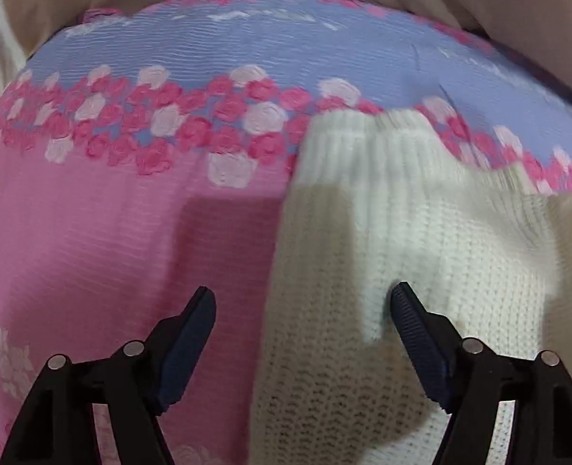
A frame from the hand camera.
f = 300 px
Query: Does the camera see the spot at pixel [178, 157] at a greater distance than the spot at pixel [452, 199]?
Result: Yes.
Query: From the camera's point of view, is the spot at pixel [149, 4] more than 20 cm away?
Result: Yes.
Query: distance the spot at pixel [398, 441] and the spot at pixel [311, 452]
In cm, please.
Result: 3.6 cm.
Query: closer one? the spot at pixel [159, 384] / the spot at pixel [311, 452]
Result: The spot at pixel [159, 384].
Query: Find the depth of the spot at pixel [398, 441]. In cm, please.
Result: 8.9 cm.
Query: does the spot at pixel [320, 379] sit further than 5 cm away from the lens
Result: Yes.
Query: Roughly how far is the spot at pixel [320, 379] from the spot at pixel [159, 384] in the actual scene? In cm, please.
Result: 6.7 cm.
